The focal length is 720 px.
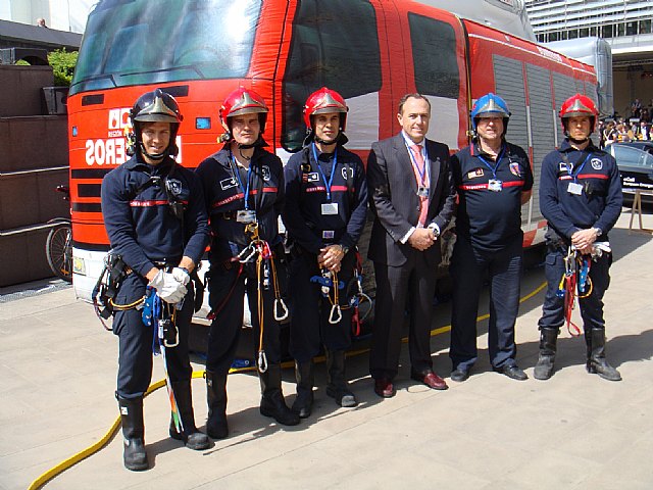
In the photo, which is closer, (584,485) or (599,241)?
(584,485)

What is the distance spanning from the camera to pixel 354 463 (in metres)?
4.06

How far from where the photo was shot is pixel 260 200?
14.5ft

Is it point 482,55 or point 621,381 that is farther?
point 482,55

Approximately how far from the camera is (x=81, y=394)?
17.4ft

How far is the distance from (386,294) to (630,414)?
179 centimetres

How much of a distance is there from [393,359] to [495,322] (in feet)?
2.99

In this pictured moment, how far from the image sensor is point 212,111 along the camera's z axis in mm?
5047

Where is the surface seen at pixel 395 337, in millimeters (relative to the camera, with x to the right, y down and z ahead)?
(496, 664, 5152)

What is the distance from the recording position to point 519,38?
887 centimetres

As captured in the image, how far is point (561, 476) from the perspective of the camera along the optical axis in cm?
386

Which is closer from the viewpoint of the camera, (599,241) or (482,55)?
(599,241)

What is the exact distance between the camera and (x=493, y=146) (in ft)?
17.5

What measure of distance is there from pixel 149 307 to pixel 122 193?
653 millimetres

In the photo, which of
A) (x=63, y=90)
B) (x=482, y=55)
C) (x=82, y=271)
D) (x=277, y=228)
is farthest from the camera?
(x=63, y=90)

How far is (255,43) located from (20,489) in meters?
3.17

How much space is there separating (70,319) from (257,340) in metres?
3.57

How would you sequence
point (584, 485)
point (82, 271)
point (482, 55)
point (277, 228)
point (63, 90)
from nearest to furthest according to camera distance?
1. point (584, 485)
2. point (277, 228)
3. point (82, 271)
4. point (482, 55)
5. point (63, 90)

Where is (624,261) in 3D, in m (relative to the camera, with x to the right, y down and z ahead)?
(4.33, 0.24, 10.40)

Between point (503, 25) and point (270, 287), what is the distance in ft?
20.2

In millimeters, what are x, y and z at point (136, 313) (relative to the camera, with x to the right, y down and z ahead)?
(-1073, 388, 4039)

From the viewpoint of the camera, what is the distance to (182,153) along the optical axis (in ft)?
17.2

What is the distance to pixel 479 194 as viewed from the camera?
17.5 feet
